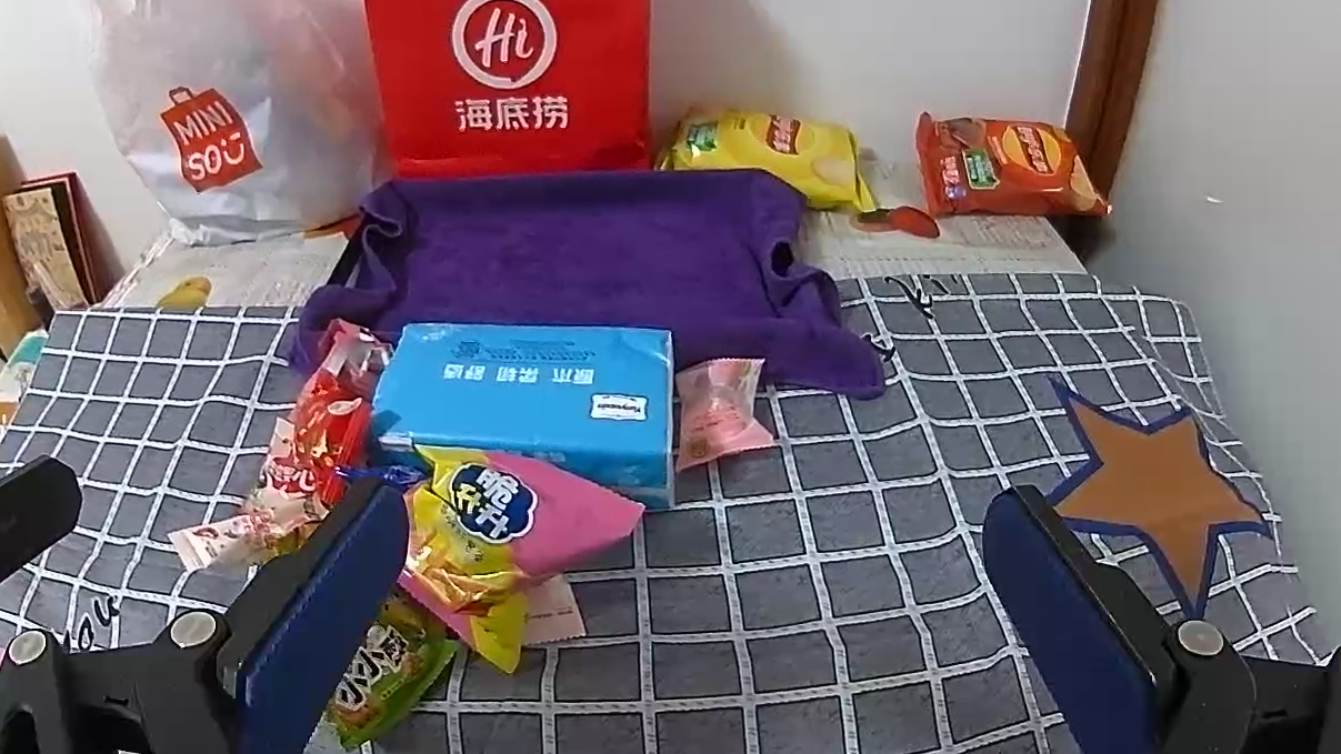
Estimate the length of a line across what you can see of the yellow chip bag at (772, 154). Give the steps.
Real size ≈ 16.7 cm
Endpoints: (675, 133), (860, 174)
Size in pixels = √((860 - 675)² + (174 - 133)²) = 189 px
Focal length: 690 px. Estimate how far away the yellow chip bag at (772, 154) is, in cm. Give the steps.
Depth = focal length · real size / size in pixels = 690 · 16.7 / 189 = 61.0 cm
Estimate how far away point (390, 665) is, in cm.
23.5
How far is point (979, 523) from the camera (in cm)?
33.0
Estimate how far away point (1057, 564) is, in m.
0.08
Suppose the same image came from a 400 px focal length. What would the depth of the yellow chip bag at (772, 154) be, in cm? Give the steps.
Depth = focal length · real size / size in pixels = 400 · 16.7 / 189 = 35.3 cm
